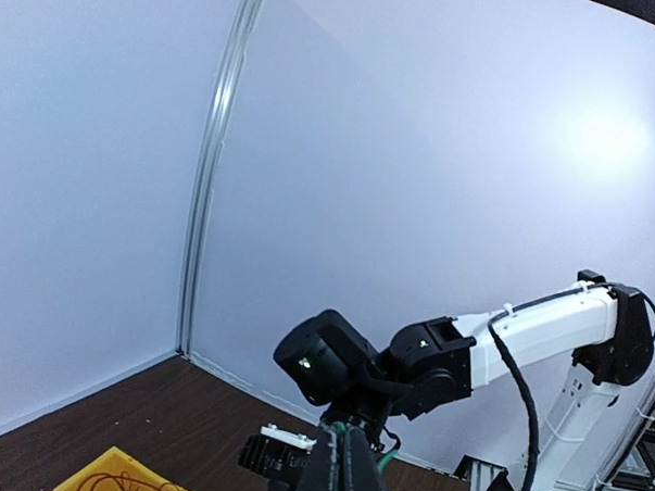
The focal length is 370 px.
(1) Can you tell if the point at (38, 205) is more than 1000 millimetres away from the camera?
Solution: no
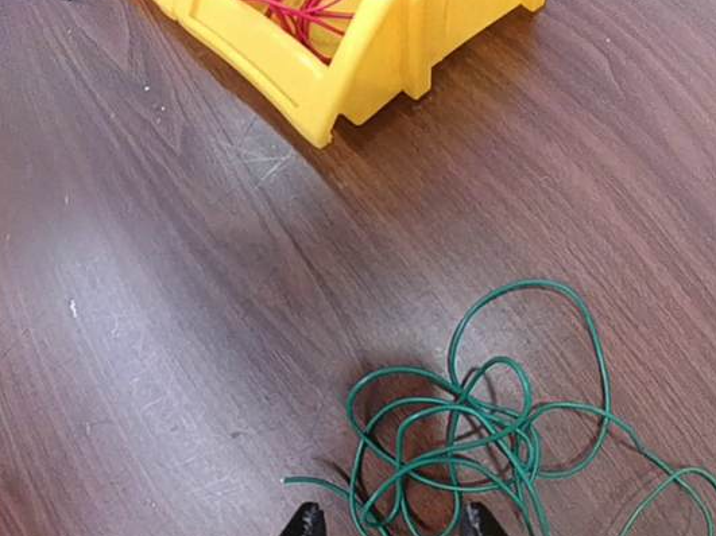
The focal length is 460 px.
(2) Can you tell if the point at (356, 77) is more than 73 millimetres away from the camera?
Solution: yes
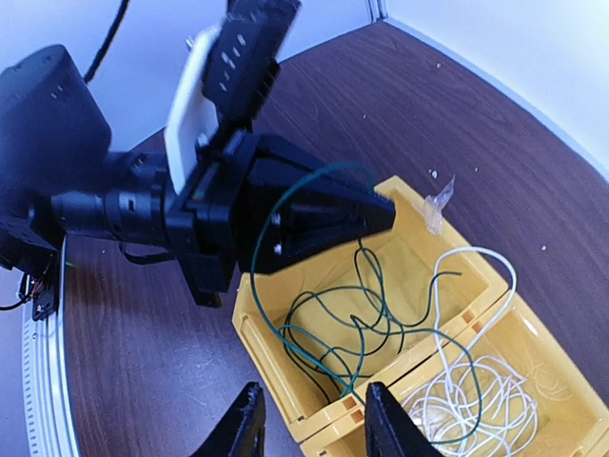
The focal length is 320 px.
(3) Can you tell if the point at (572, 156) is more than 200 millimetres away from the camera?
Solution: yes
